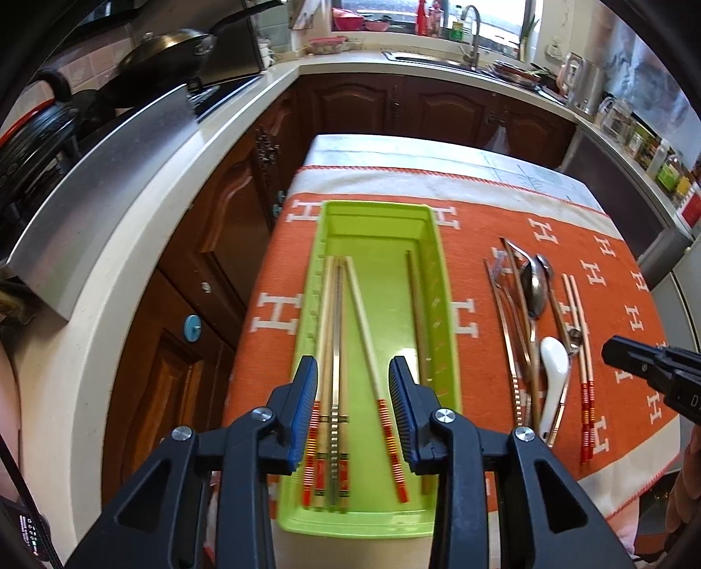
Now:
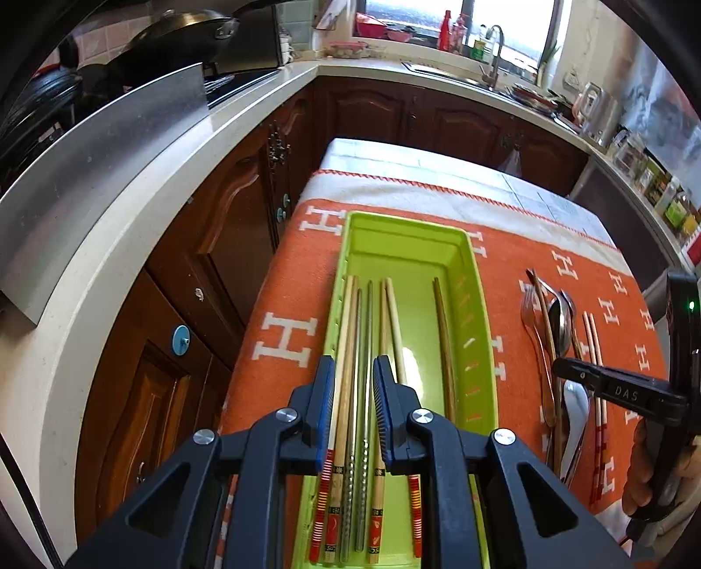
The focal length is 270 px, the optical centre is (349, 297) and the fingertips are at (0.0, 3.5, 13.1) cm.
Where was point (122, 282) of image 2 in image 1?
[140, 279]
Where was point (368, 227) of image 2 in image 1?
[343, 212]
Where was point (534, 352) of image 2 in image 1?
[507, 312]
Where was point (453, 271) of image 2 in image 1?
[423, 243]
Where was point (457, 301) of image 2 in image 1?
[426, 269]
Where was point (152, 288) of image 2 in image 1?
[165, 284]
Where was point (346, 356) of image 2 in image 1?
[327, 322]
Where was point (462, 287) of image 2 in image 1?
[429, 256]
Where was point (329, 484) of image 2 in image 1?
[317, 431]
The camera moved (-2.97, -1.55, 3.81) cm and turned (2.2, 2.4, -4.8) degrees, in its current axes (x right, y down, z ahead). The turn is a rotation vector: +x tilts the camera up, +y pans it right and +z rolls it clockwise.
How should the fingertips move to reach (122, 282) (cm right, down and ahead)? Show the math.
Match in image 1: (140, 279)
Lens distortion: too large to triangulate
Estimated depth ≈ 14.9 cm
Right of the camera ≈ -17.1 cm
Down from the camera ≈ -1.2 cm
From the fingertips = (right, down, depth) − fingertips = (-17.1, -1.2, 14.9) − (0.0, 3.5, 13.1) = (-17.1, -4.7, 1.8) cm
If I closed now, would that point be between the fingertips? no
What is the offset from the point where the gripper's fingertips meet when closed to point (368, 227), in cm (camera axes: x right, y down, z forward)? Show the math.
Match in image 1: (343, 212)
Lens distortion: small
With the camera's turn undone = (343, 212) rotated by (-2.2, -2.4, 4.8) degrees = (338, 222)
Disparity in x = 338 − 368 = -30 px
Pixels from centre = 338 − 349 = -11 px
Depth = (focal length × move right − pixels from centre × move ahead) / disparity = (270 × (-2.97) − (-11) × 3.81) / (-30) = (-801.9 − (-41.91)) / (-30) = -759.99 / (-30) = 25.3 cm
Right of the camera = (x − centre x) × depth / focal length = (368 − 349) × 25.3 / 270 = 1.8 cm
Down from the camera = (y − centre y) × depth / focal length = (227 − 297) × 25.3 / 270 = -6.6 cm
From the fingertips = (right, down, depth) − fingertips = (1.8, -6.6, 25.3) − (0.0, 3.5, 13.1) = (1.8, -10.1, 12.2) cm
If I closed now, would that point be between the fingertips? no
